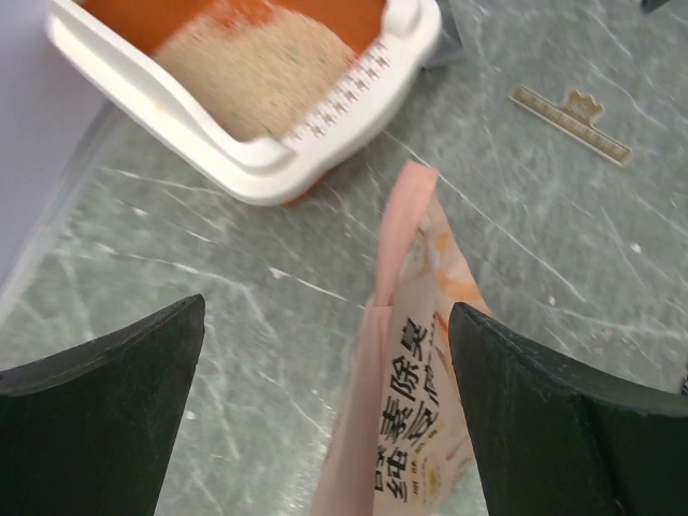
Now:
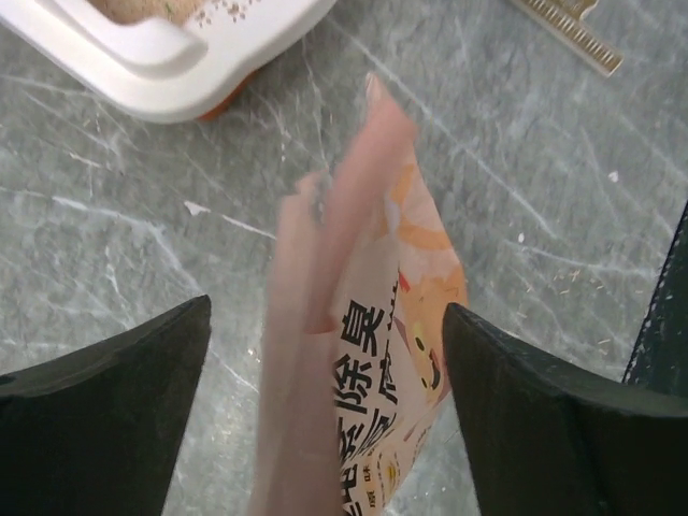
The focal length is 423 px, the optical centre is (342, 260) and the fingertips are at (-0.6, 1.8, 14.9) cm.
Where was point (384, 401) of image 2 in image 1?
[428, 398]
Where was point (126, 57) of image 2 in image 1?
[240, 161]
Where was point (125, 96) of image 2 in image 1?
[238, 187]
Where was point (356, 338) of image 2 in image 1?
[409, 344]
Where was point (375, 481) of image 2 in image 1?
[419, 475]
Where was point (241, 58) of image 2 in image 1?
[320, 160]
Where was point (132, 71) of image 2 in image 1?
[243, 170]
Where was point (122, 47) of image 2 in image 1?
[238, 155]
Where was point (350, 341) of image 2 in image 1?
[405, 346]
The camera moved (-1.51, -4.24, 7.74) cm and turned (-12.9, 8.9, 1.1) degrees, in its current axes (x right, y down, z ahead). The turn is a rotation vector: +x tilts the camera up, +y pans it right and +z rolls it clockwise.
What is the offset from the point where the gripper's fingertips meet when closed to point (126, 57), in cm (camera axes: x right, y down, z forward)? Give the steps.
Same point in image 1: (240, 161)
Lens distortion: small, but the parallax is too slight for a reliable depth
Depth by eye ≈ 25.1 cm
Right of the camera ≈ -13.0 cm
Down from the camera ≈ -12.3 cm
From the fingertips = (right, down, depth) - fingertips = (-13.0, -12.3, 25.1) - (-0.6, 1.8, 14.9) = (-12.4, -14.1, 10.2) cm
Between the fingers? no
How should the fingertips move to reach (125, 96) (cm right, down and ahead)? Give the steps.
Same point in image 1: (238, 187)
Lens distortion: small, but the parallax is too slight for a reliable depth
Depth by eye ≈ 26.4 cm
Right of the camera ≈ -13.8 cm
Down from the camera ≈ -10.4 cm
From the fingertips = (right, down, depth) - fingertips = (-13.8, -10.4, 26.4) - (-0.6, 1.8, 14.9) = (-13.2, -12.2, 11.5) cm
Between the fingers? no
